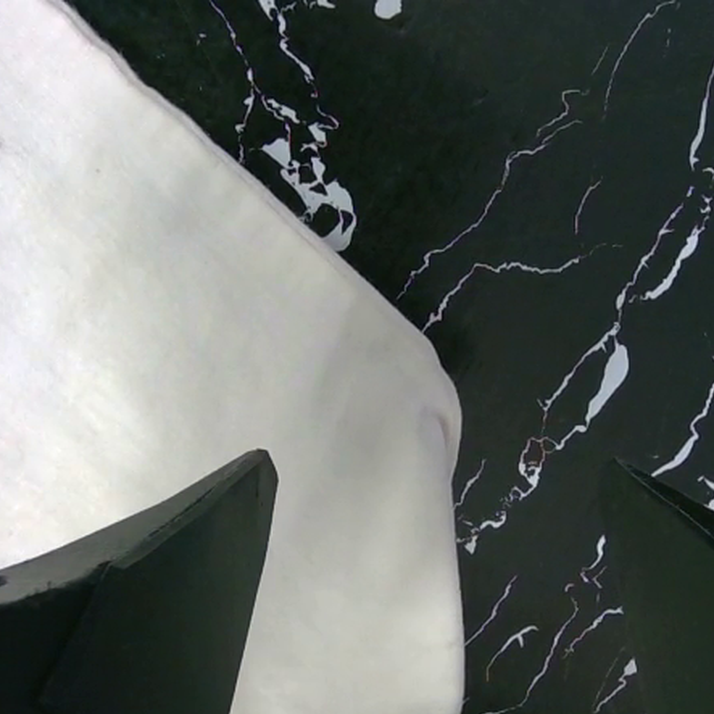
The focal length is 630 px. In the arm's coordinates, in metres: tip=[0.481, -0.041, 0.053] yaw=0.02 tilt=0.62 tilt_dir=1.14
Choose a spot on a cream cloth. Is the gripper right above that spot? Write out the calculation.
Cream cloth: pixel (131, 321)
Where the gripper would land: (390, 418)
Offset right in the picture: about -0.065 m
Offset up in the picture: about 0.034 m
Picture right, in the arm's axes = (cos(yaw), sin(yaw)) = (cos(0.02), sin(0.02)) = (1.000, 0.020)
Picture up, in the arm's axes = (-sin(yaw), cos(yaw)) = (-0.020, 1.000)
Move = offset right * picture right + offset up * picture up = -0.065 * (1.000, 0.020) + 0.034 * (-0.020, 1.000) = (-0.066, 0.033) m
New position = tip + move = (0.481, -0.041) + (-0.066, 0.033) = (0.415, -0.008) m
Distance to move = sqrt((-0.066)^2 + 0.033^2) = 0.074 m
Lined up (within 0.02 m)? 0.074 >= 0.02, so no
